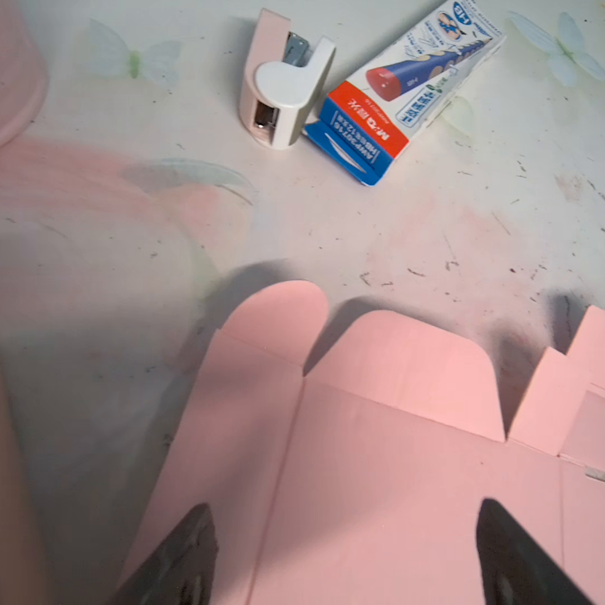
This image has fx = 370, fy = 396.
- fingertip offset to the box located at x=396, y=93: 35 millimetres to the right / 91 millimetres up / 187 millimetres forward.
